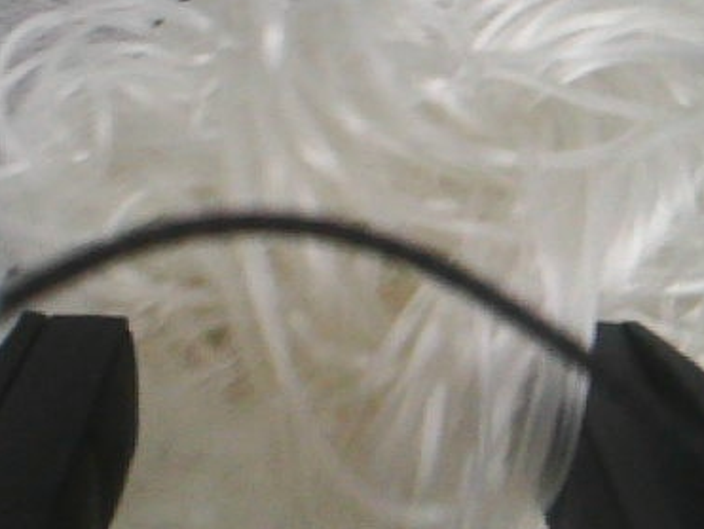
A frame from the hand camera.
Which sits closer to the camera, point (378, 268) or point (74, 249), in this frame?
point (378, 268)
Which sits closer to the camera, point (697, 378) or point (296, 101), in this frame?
point (697, 378)
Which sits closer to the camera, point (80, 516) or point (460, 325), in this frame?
point (80, 516)
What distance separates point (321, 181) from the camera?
around 13.9 centimetres
